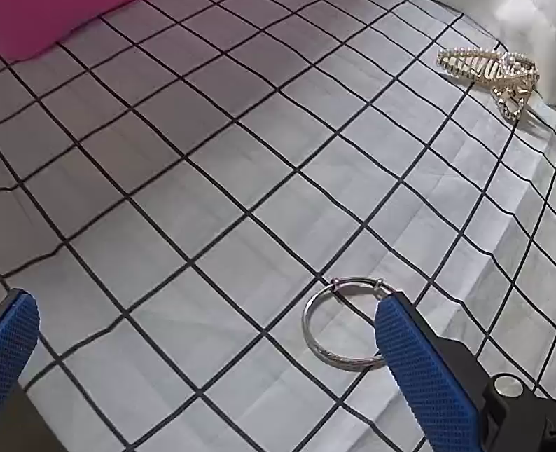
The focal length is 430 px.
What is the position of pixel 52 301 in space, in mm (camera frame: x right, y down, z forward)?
(-98, 36, 169)

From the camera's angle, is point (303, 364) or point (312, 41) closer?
point (303, 364)

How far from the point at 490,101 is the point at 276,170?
192 mm

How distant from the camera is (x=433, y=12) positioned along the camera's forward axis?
346mm

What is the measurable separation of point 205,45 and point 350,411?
0.237 meters

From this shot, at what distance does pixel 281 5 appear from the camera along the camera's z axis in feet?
0.999

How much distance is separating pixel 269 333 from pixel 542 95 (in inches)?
12.16

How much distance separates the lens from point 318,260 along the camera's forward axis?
0.686ft

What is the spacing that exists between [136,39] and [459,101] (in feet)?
0.771

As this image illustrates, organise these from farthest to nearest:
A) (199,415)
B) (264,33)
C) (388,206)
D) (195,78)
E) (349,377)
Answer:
1. (264,33)
2. (195,78)
3. (388,206)
4. (349,377)
5. (199,415)

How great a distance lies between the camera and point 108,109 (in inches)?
8.98

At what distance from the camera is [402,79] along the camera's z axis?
0.936 ft

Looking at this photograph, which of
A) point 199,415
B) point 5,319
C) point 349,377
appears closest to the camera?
point 5,319

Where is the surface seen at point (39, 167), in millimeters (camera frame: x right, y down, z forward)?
(-126, -29, 202)

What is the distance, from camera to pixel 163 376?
168mm

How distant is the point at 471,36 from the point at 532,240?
0.205 m

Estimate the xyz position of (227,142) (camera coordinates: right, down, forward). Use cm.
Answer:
(-2.8, -4.6, 23.2)

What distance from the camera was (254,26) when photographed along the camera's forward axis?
28.6 cm

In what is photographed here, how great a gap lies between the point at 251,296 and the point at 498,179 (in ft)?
0.593

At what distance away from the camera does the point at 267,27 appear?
0.943 ft

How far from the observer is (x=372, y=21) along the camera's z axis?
12.42 inches

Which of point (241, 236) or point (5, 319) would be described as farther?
point (241, 236)

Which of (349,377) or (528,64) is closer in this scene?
(349,377)
